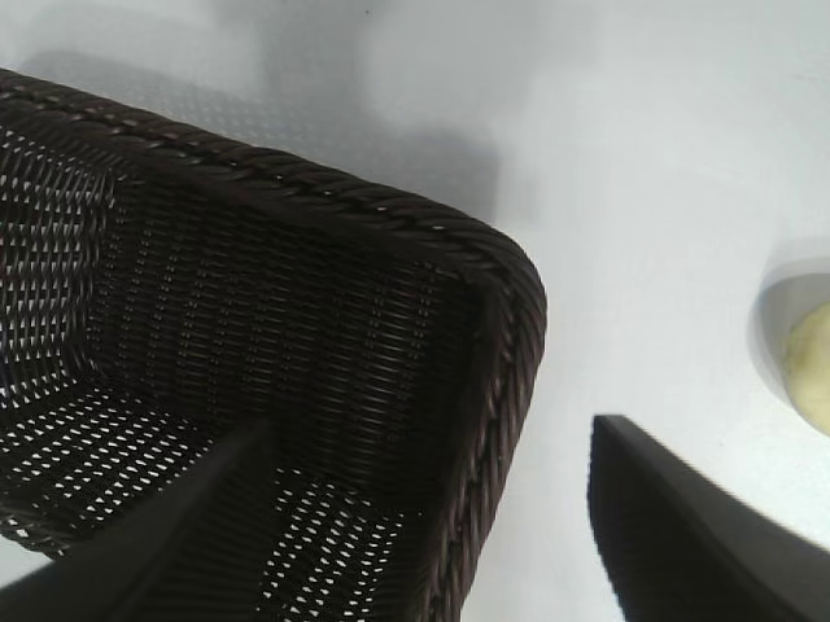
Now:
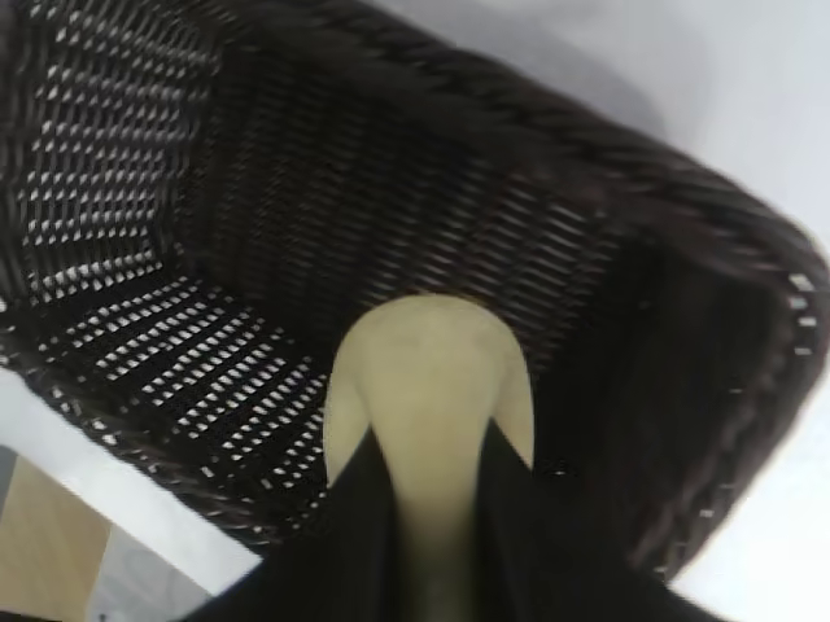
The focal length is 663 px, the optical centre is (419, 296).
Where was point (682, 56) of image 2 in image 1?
[469, 133]
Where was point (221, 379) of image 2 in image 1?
[127, 468]
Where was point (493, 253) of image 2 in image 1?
[353, 316]
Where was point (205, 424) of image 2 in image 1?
[110, 508]
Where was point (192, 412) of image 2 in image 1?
[99, 500]
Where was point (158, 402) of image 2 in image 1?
[68, 495]
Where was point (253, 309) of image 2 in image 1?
[160, 406]
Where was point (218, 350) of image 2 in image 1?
[126, 445]
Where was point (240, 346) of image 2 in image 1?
[147, 439]
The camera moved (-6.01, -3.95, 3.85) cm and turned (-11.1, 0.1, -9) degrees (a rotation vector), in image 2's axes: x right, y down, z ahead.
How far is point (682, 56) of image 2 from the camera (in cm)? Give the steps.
Match in image 1: (469, 133)
Lens distortion: small
With the camera's turn undone = (469, 133) rotated by (11.1, -0.1, 9) degrees = (508, -1)
Parallax in x = 508 - 682 = -174 px
Pixels from centre = 508 - 419 = 89 px
Depth = (focal length * move right - pixels from centre * move ahead) / parallax = (663 * (-6.01) - 89 * 3.85) / (-174) = (-3984.63 - 342.65) / (-174) = -4327.28 / (-174) = 24.9 cm
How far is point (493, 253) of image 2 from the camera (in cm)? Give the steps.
Match in image 1: (353, 316)
Lens distortion: small
With the camera's turn undone = (353, 316) rotated by (11.1, -0.1, 9) degrees = (359, 176)
Parallax in x = 359 - 493 = -134 px
Pixels from centre = 359 - 419 = -60 px
Depth = (focal length * move right - pixels from centre * move ahead) / parallax = (663 * (-6.01) - (-60) * 3.85) / (-134) = (-3984.63 - (-231)) / (-134) = -3753.63 / (-134) = 28.0 cm
